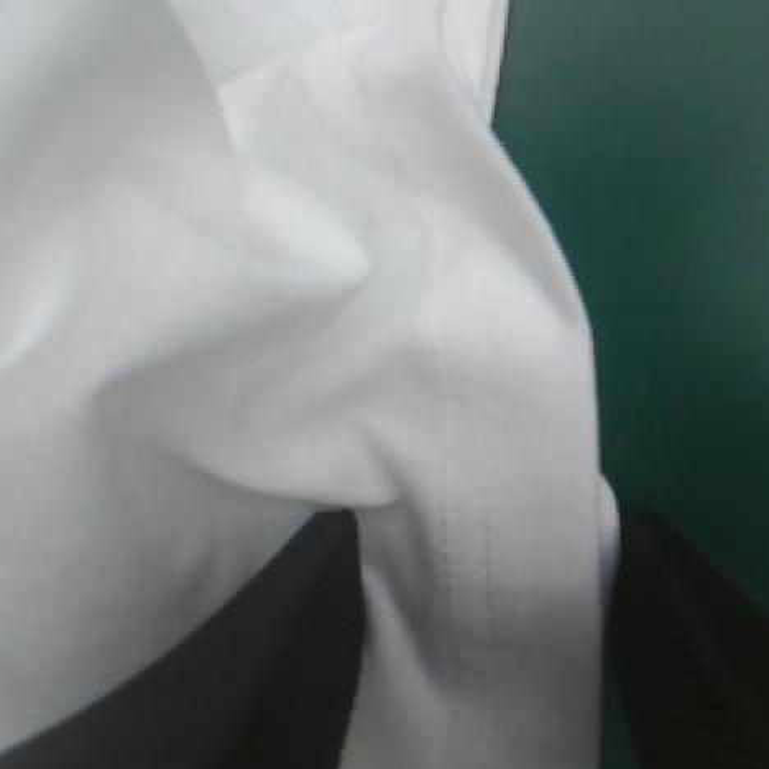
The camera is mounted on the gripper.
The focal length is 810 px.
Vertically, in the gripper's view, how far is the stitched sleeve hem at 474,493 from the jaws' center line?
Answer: Up: 1.3 cm
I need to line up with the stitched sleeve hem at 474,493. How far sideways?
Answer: Left: 0.1 cm
